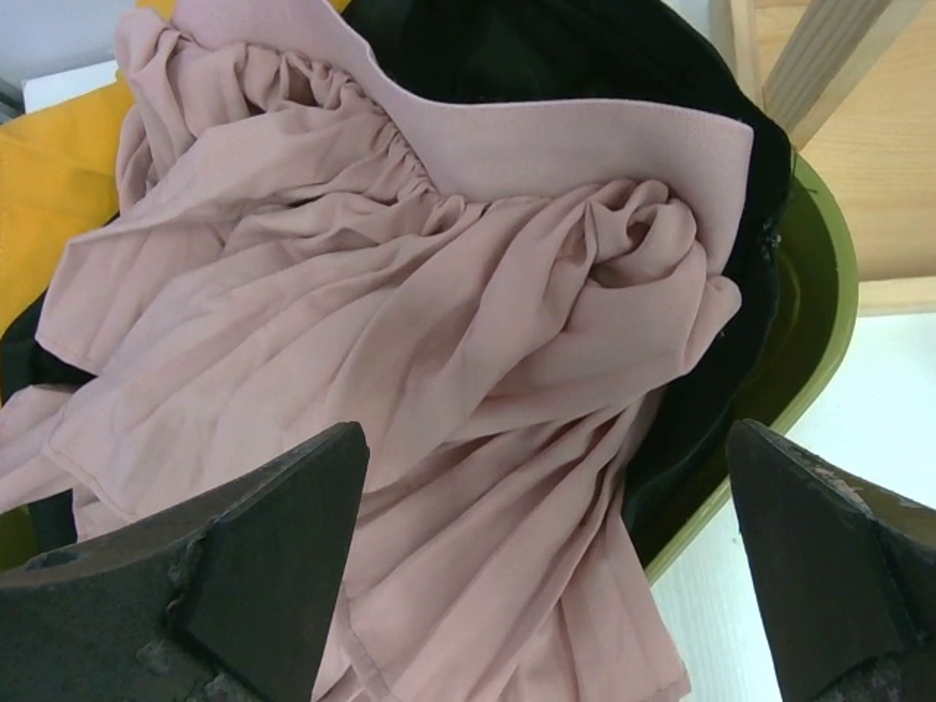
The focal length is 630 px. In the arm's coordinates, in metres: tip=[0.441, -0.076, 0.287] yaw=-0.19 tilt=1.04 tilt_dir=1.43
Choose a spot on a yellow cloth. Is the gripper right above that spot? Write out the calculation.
Yellow cloth: at (50, 146)
Going straight down, the gripper lands at: (562, 436)
Offset right in the picture ≈ -0.205 m
Offset up in the picture ≈ 0.116 m
Picture right, in the arm's axes = (cos(yaw), sin(yaw)) = (cos(-0.19), sin(-0.19)) = (0.982, -0.189)
Picture up, in the arm's axes = (-sin(yaw), cos(yaw)) = (0.189, 0.982)
Move = offset right × picture right + offset up × picture up = -0.205 × (0.982, -0.189) + 0.116 × (0.189, 0.982) = (-0.179, 0.153) m
New position = tip + move = (0.441, -0.076) + (-0.179, 0.153) = (0.262, 0.077) m
Length of the move = √((-0.179)² + 0.153²) = 0.235 m
Lined up (within 0.02 m)? 0.235 ≥ 0.02, so no
